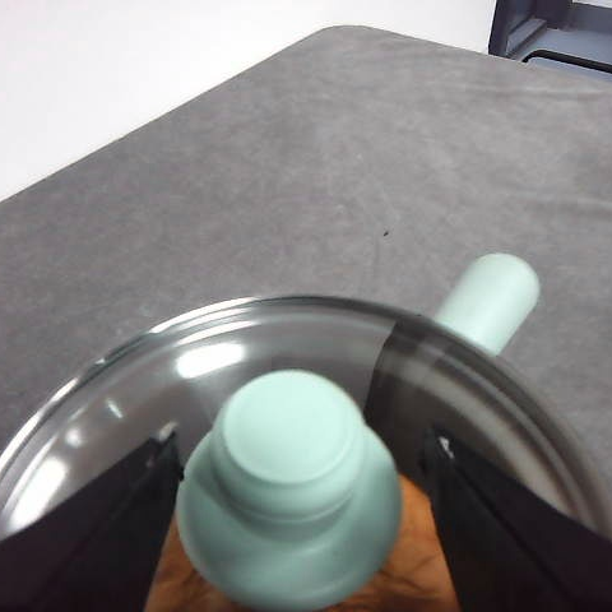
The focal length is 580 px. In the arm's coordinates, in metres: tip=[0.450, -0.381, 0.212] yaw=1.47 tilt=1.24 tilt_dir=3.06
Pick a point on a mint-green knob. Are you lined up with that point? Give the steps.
Mint-green knob: pixel (290, 485)
Spot straight below the gripper: (306, 445)
Offset right in the picture ≈ -0.002 m
Offset up in the picture ≈ -0.015 m
Picture right, in the arm's axes = (cos(yaw), sin(yaw)) = (cos(1.47), sin(1.47)) = (0.101, 0.995)
Picture up, in the arm's axes = (-sin(yaw), cos(yaw)) = (-0.995, 0.101)
Move = offset right × picture right + offset up × picture up = -0.002 × (0.101, 0.995) + (-0.015) × (-0.995, 0.101) = (0.015, -0.004) m
New position = tip + move = (0.450, -0.381) + (0.015, -0.004) = (0.465, -0.385) m
Distance to move = √(0.015² + (-0.004)²) = 0.016 m
Lined up (within 0.02 m)? 0.016 < 0.02, so yes
